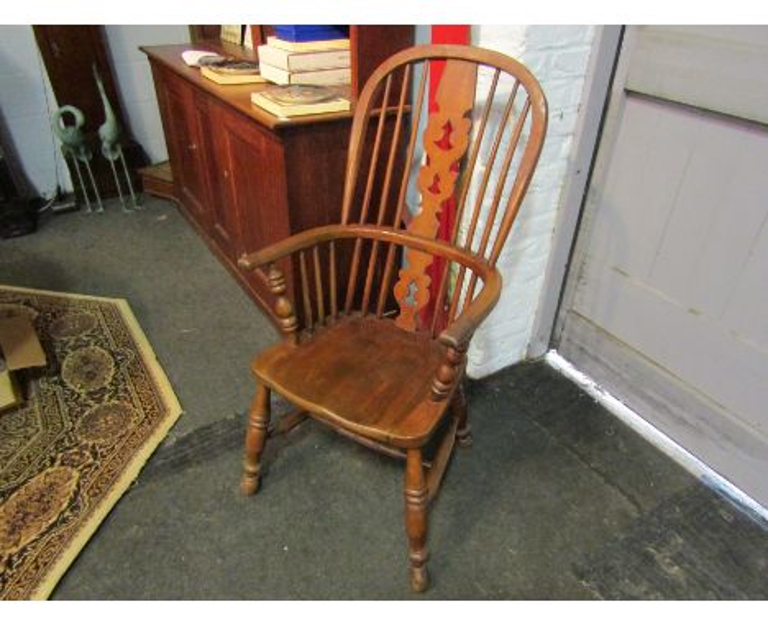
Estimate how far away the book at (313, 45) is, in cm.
162.9
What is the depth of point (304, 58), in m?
1.639
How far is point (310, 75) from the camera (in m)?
1.672
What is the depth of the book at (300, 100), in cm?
147.4
